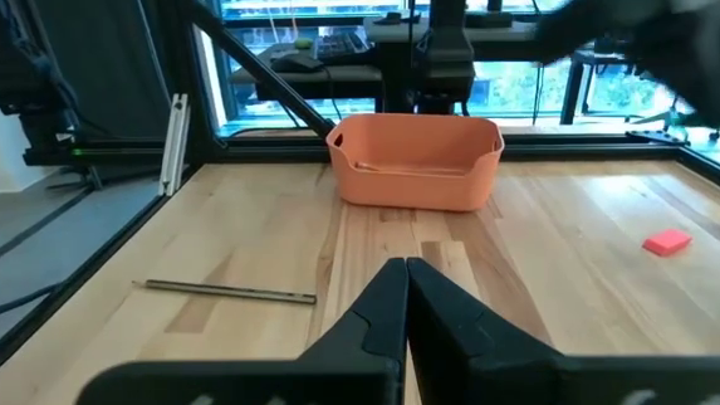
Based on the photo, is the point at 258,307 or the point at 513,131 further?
the point at 513,131

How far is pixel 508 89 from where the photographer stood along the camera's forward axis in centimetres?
324.0

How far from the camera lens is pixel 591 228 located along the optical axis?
17.44 inches

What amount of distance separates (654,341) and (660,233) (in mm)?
169

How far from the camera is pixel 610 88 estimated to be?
11.005 ft

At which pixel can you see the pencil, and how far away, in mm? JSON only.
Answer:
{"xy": [228, 289], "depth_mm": 362}

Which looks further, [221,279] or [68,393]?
[221,279]

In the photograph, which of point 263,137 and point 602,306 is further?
point 263,137

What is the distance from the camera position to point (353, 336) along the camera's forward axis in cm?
6.4

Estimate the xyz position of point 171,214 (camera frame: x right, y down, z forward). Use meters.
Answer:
(-0.226, 0.014, 0.493)

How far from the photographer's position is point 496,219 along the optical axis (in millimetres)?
466

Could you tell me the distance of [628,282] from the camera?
35.9 centimetres

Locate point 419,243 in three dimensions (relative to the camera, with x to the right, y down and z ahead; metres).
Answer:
(0.062, 0.043, 0.425)

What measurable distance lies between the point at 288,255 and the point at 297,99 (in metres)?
0.273

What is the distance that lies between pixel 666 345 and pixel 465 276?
6.21 inches

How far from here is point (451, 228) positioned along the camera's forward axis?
0.451 metres

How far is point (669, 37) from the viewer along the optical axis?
22.3cm

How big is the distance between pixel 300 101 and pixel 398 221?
25.1cm

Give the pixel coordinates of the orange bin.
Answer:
[416, 165]
